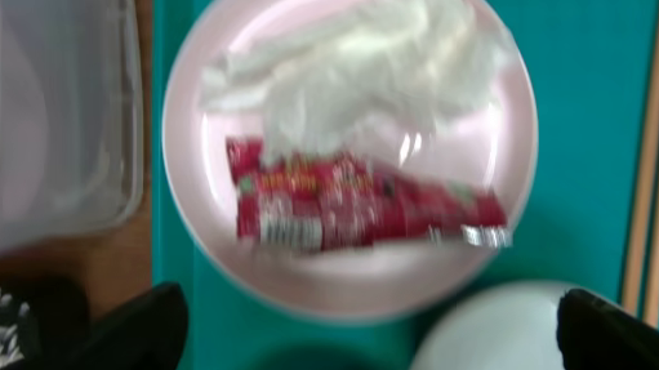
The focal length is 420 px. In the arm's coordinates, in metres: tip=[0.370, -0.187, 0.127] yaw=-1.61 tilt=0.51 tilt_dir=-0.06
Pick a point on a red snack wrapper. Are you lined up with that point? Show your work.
Red snack wrapper: at (332, 203)
Going straight down, the gripper lands at: (370, 238)
Gap right in the picture ≈ -0.020 m
Gap up in the picture ≈ 0.017 m
Picture right, in the arm's axes = (cos(yaw), sin(yaw)) = (cos(-1.61), sin(-1.61)) = (-0.039, -0.999)
Picture up, in the arm's axes = (-sin(yaw), cos(yaw)) = (0.999, -0.039)
Move = gap right × picture right + gap up × picture up = -0.020 × (-0.039, -0.999) + 0.017 × (0.999, -0.039) = (0.018, 0.019) m
Target = tip + move = (0.370, -0.187) + (0.018, 0.019) = (0.388, -0.168) m
Length of the move = √(0.018² + 0.019²) = 0.026 m
Lined up (within 0.02 m)? 0.026 ≥ 0.02, so no
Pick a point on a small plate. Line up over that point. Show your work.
Small plate: at (372, 284)
Going straight down, the gripper lands at: (370, 238)
Gap right in the picture ≈ 0.001 m
Gap up in the picture ≈ -0.025 m
Picture right, in the arm's axes = (cos(yaw), sin(yaw)) = (cos(-1.61), sin(-1.61)) = (-0.039, -0.999)
Picture up, in the arm's axes = (-sin(yaw), cos(yaw)) = (0.999, -0.039)
Move = gap right × picture right + gap up × picture up = 0.001 × (-0.039, -0.999) + (-0.025) × (0.999, -0.039) = (-0.025, 0.000) m
Target = tip + move = (0.370, -0.187) + (-0.025, 0.000) = (0.345, -0.187) m
Length of the move = √((-0.025)² + 0.000²) = 0.025 m
Lined up before moving (within 0.02 m)? 0.025 ≥ 0.02, so no
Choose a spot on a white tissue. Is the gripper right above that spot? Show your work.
White tissue: at (397, 59)
Going straight down, the gripper lands at: (370, 238)
Gap right in the picture ≈ 0.013 m
Gap up in the picture ≈ 0.094 m
Picture right, in the arm's axes = (cos(yaw), sin(yaw)) = (cos(-1.61), sin(-1.61)) = (-0.039, -0.999)
Picture up, in the arm's axes = (-sin(yaw), cos(yaw)) = (0.999, -0.039)
Move = gap right × picture right + gap up × picture up = 0.013 × (-0.039, -0.999) + 0.094 × (0.999, -0.039) = (0.093, -0.017) m
Target = tip + move = (0.370, -0.187) + (0.093, -0.017) = (0.463, -0.204) m
Length of the move = √(0.093² + (-0.017)²) = 0.095 m
Lined up (within 0.02 m)? 0.095 ≥ 0.02, so no
